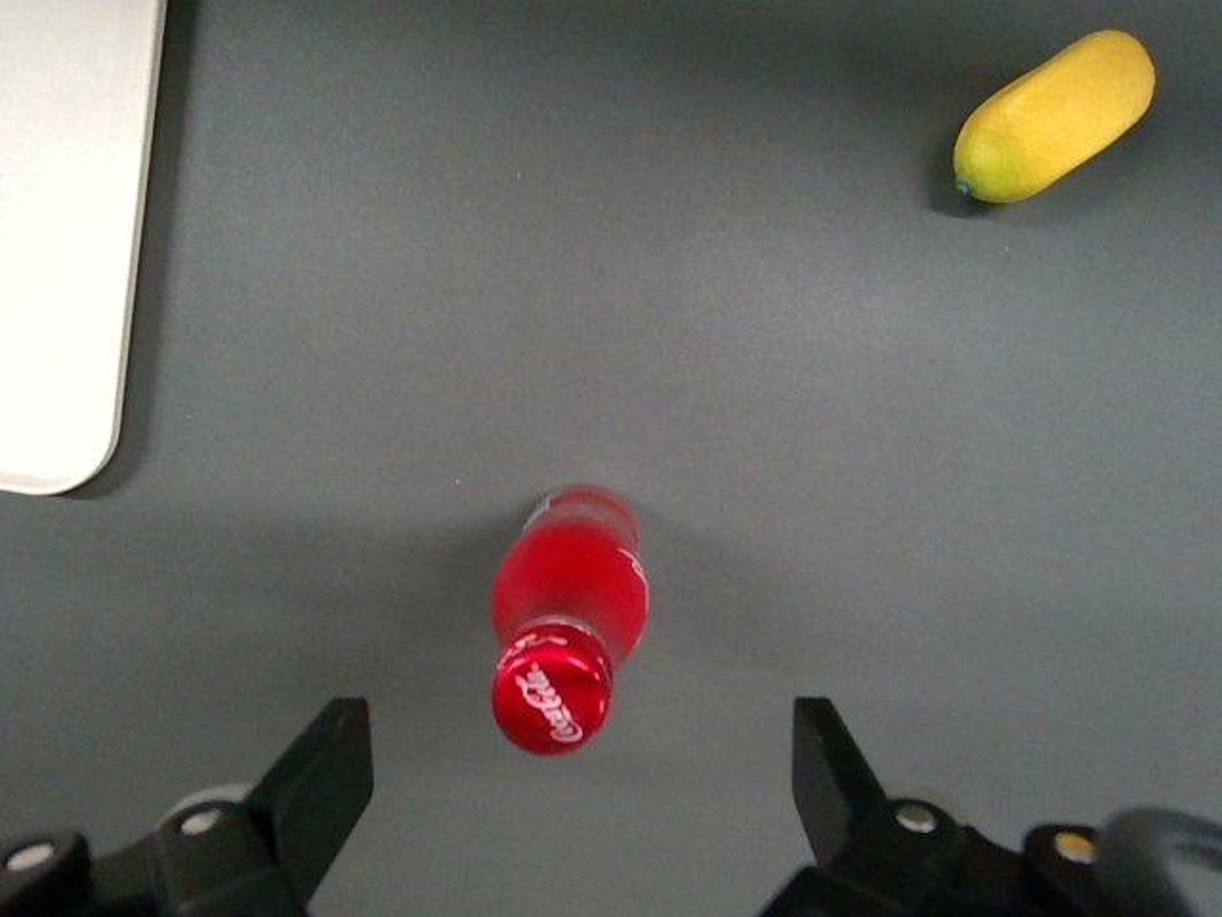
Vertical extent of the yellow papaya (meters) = 0.047
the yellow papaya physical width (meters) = 0.041
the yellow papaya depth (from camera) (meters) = 0.294
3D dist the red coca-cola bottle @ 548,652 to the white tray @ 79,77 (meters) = 0.341
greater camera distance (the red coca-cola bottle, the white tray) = white tray
